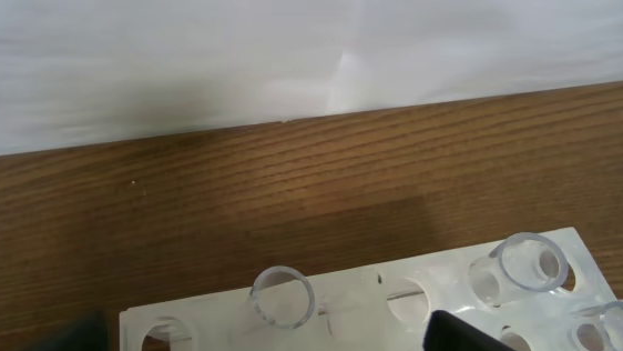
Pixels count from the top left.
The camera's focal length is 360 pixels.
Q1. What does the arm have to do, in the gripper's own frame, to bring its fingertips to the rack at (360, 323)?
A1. right by 3.3cm, down by 2.0cm, forward by 2.4cm

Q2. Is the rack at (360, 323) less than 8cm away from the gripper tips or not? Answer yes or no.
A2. yes

